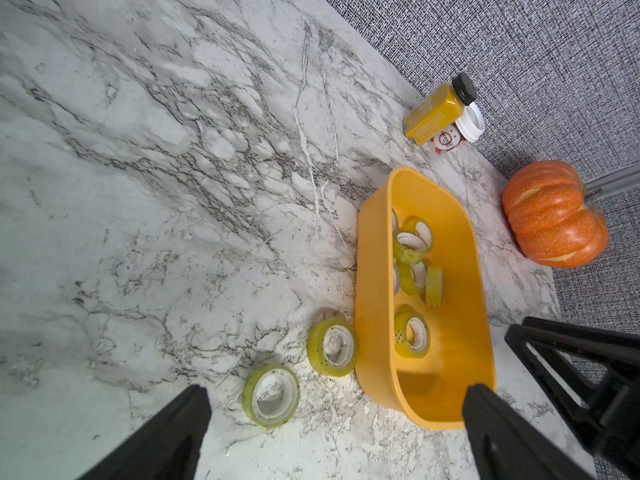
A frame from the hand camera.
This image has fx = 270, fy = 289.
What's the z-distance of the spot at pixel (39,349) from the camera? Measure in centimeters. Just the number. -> 15.3
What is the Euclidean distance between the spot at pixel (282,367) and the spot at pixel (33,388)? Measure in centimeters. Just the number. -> 13.7
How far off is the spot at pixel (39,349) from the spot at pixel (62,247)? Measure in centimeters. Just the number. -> 5.5
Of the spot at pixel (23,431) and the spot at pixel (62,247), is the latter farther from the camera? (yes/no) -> Yes
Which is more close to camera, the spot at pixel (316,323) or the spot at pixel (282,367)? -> spot at pixel (282,367)
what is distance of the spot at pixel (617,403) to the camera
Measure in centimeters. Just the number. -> 15.3
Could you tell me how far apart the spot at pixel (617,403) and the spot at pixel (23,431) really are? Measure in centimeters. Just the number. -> 33.1
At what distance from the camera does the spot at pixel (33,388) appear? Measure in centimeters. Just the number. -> 14.8
